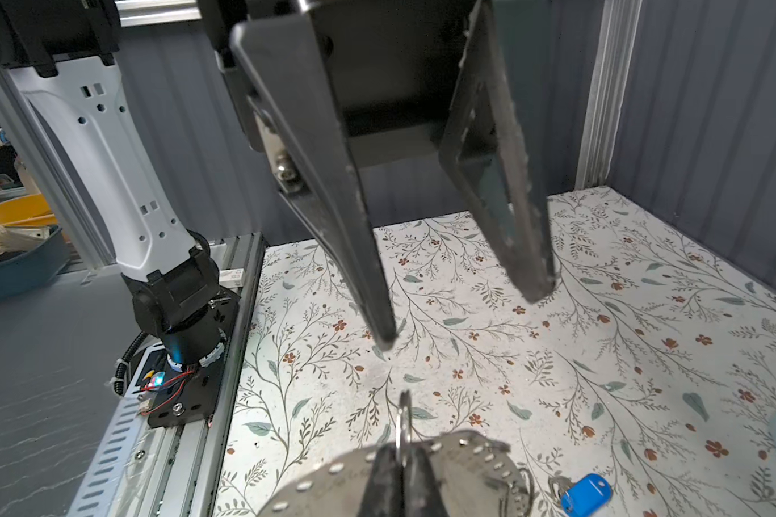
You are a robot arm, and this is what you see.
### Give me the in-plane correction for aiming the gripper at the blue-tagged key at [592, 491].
Right: 16.6 centimeters / down: 23.6 centimeters

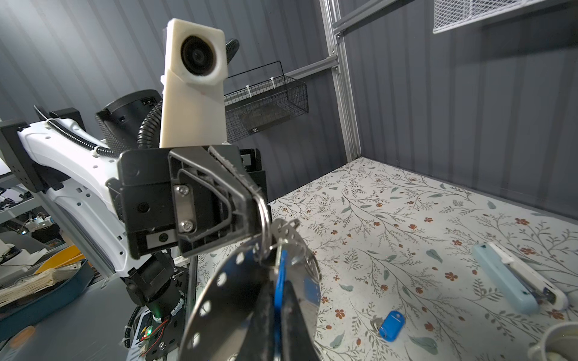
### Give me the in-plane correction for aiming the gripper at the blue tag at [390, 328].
Right: 17.3 centimeters / down: 24.7 centimeters

